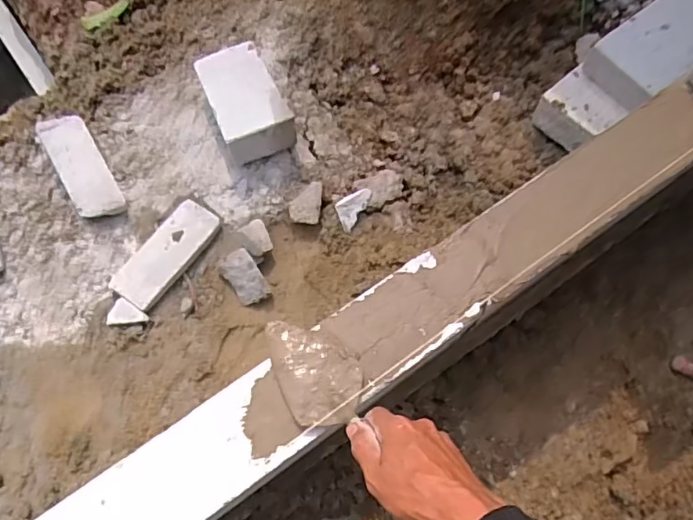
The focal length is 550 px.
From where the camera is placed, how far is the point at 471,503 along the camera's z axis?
1.314 ft

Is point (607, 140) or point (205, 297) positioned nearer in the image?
point (607, 140)

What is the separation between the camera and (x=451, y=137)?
3.589 feet

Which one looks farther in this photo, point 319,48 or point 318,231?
point 319,48

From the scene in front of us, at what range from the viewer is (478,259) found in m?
0.624

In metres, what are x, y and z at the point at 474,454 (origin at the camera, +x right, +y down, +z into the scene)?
(0.208, 0.316, 0.886)

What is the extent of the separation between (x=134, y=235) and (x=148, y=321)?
0.508 feet

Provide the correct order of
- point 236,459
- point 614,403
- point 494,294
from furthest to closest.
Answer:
point 614,403 > point 494,294 > point 236,459

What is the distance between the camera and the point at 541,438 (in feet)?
2.953

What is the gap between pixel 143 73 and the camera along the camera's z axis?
1.046m

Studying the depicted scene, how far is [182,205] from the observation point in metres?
0.873

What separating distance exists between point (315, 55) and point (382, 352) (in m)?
0.666

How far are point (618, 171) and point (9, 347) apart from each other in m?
0.860

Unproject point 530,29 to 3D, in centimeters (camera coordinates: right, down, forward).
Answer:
(38.4, -48.2, 114.1)

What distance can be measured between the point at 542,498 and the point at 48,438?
76.3 centimetres

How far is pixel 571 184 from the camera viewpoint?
2.136 feet

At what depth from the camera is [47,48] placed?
1.347 metres

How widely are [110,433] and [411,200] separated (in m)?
0.579

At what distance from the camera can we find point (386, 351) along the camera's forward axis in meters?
0.595

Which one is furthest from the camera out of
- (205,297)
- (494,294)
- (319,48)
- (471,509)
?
(319,48)

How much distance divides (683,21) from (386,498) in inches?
37.70

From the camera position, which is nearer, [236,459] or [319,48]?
[236,459]

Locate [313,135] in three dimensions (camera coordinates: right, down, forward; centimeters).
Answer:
(-5.6, -21.3, 93.5)
